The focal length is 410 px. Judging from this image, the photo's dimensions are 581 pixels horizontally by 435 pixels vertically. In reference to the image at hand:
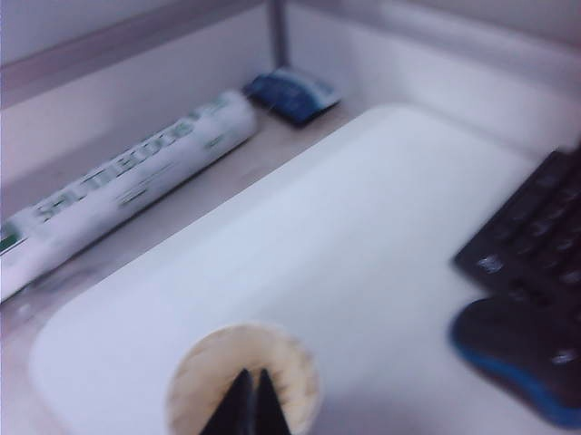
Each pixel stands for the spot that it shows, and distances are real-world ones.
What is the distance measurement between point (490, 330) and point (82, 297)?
32.1 centimetres

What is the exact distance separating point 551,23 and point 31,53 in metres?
0.521

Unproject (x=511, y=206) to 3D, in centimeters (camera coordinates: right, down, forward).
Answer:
(18.0, -0.8, 34.5)

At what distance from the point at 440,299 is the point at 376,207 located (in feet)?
0.364

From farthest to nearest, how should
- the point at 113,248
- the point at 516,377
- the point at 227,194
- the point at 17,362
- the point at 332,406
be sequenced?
the point at 227,194 → the point at 113,248 → the point at 17,362 → the point at 332,406 → the point at 516,377

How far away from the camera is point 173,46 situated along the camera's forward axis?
21.47 inches

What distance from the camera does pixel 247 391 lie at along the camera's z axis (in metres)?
0.085

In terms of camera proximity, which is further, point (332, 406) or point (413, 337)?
point (413, 337)

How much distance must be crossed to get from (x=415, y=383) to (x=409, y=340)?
1.26 inches

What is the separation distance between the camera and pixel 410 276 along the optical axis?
34.5cm

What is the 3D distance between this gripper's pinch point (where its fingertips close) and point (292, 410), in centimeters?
10.7

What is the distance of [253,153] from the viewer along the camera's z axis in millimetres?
571

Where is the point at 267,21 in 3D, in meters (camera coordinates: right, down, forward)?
(-0.043, -0.296, 0.628)

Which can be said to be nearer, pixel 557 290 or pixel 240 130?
pixel 557 290

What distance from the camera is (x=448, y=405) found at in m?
0.273

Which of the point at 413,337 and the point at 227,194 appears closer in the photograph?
the point at 413,337

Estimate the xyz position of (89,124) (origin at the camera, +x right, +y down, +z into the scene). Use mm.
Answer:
(-258, -115, 520)

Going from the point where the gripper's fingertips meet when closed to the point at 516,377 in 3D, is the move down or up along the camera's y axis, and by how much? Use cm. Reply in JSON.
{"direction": "down", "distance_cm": 6.2}

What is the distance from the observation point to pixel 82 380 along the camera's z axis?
304 millimetres

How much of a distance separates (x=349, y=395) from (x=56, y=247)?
0.323m

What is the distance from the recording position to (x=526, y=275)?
1.010ft

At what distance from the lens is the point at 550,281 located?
30.0 cm

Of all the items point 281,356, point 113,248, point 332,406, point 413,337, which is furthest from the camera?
point 113,248

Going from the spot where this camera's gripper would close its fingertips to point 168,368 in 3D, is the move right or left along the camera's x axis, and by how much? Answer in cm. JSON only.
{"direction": "left", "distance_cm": 8.5}

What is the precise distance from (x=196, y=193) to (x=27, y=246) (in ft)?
0.620

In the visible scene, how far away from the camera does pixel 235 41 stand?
60.6 centimetres

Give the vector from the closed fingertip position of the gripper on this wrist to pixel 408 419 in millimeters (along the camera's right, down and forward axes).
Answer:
(82, 94, 173)
